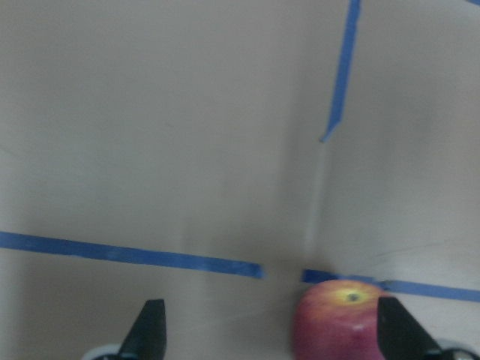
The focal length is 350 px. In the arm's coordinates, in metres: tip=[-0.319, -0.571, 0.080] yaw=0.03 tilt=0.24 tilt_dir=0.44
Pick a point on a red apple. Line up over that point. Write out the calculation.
Red apple: pixel (335, 314)
Going straight down, the gripper lands at: (234, 261)
Error right in the image: about 0.057 m
Error up in the image: about -0.029 m
Image right, in the arm's axes = (cos(yaw), sin(yaw)) = (cos(0.03), sin(0.03)) = (1.000, 0.030)
Image up, in the arm's axes = (-sin(yaw), cos(yaw)) = (-0.030, 1.000)
Move = error right * image right + error up * image up = 0.057 * (1.000, 0.030) + (-0.029) * (-0.030, 1.000) = (0.058, -0.027) m
New position = tip + move = (-0.319, -0.571) + (0.058, -0.027) = (-0.261, -0.598) m
Length of the move = sqrt(0.058^2 + (-0.027)^2) = 0.064 m
Lined up before the move (within 0.02 m)? 0.064 >= 0.02, so no
